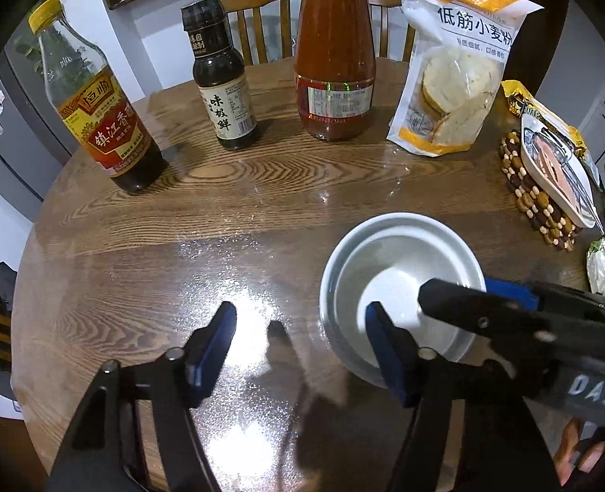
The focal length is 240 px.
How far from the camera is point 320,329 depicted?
0.154 meters

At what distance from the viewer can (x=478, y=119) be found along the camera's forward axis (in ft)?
0.525

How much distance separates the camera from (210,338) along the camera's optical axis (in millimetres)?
86

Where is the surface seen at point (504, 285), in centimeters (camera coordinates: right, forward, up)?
(11.1, 9.7, -2.2)

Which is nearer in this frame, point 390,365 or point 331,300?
point 390,365

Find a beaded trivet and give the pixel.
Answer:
[540, 192]

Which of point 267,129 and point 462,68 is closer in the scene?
point 462,68

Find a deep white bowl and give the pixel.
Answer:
(398, 262)

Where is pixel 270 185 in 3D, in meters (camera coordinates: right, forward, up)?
(-0.028, 0.205, 0.053)

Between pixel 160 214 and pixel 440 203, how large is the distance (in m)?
0.262

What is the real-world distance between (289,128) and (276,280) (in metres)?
0.166

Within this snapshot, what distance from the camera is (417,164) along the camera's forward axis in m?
0.208

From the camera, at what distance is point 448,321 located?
0.301ft

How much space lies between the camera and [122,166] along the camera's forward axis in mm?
176

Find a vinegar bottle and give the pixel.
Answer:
[107,133]

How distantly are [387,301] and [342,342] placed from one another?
0.219ft

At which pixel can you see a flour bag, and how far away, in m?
(453, 78), 0.127 m

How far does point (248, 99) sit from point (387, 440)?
0.295 m

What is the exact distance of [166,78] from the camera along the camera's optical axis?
0.909m

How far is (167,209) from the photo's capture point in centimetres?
20.5

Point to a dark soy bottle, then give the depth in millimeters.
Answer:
(223,97), 168 millimeters

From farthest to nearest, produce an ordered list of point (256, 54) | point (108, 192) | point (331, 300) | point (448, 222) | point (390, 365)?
1. point (256, 54)
2. point (108, 192)
3. point (448, 222)
4. point (331, 300)
5. point (390, 365)

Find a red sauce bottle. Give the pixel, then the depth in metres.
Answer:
(335, 74), 0.151 metres
